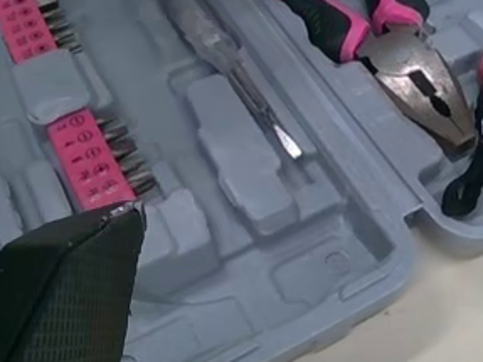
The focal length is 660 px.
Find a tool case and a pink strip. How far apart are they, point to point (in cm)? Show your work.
Tool case: pixel (273, 251), depth ≈ 21.9 cm
Pink strip: pixel (96, 179), depth ≈ 21.4 cm
Difference in the image plane ≈ 6.2 cm
Depth difference = 21.9 - 21.4 = 0.5 cm
Straight-line distance = √(difference in the image plane² + depth difference²) = √(6.2² + 0.5²) = 6.2 cm
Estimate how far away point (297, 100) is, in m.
0.233
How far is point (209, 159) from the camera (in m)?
0.228
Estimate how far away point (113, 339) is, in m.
0.087
